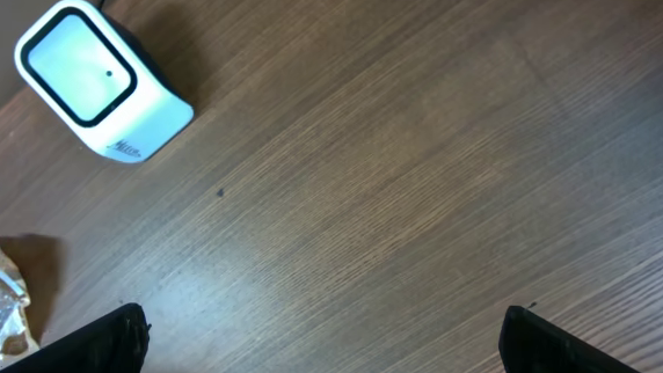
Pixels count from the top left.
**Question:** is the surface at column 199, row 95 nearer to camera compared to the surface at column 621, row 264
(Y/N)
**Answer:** N

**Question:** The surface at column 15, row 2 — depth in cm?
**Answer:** around 34.5 cm

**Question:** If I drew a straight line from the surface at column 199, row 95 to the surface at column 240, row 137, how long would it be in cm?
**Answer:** around 6.3 cm

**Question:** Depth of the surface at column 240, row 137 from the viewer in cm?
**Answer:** around 37.0 cm

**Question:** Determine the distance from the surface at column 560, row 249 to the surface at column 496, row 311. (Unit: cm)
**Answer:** around 7.5 cm

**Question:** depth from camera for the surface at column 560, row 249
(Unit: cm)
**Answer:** around 32.0 cm

